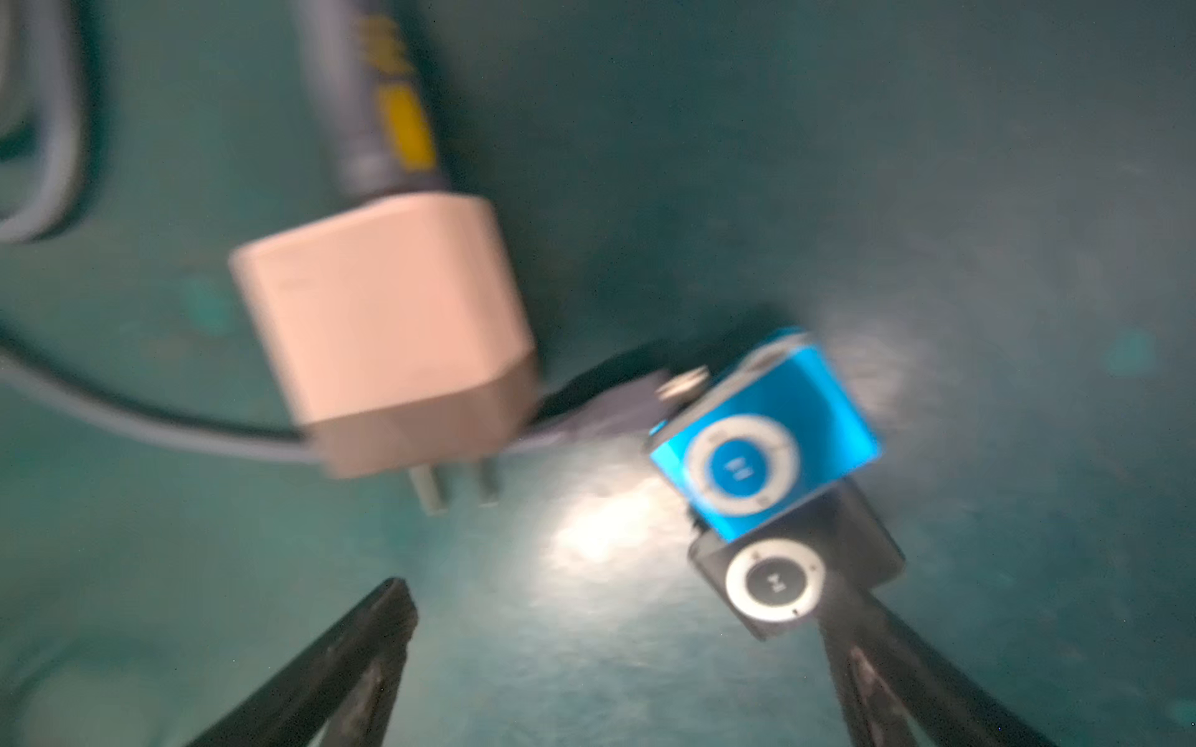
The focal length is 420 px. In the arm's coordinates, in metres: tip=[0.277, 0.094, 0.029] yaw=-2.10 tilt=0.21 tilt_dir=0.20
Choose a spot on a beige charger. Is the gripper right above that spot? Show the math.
Beige charger: pixel (388, 336)
Going straight down, the gripper lands at: (626, 540)
Error right in the image ≈ -0.041 m
Error up in the image ≈ 0.058 m
Image right, in the arm's axes = (cos(yaw), sin(yaw)) = (cos(-2.10), sin(-2.10)) = (-0.505, -0.863)
Image up, in the arm's axes = (-sin(yaw), cos(yaw)) = (0.863, -0.505)
Move = error right · image right + error up · image up = -0.041 · (-0.505, -0.863) + 0.058 · (0.863, -0.505) = (0.071, 0.006) m
Goal = tip + move = (0.277, 0.094) + (0.071, 0.006) = (0.348, 0.100) m
Length of the move = √(0.071² + 0.006²) = 0.071 m
Lined up (within 0.02 m)? 0.071 ≥ 0.02, so no
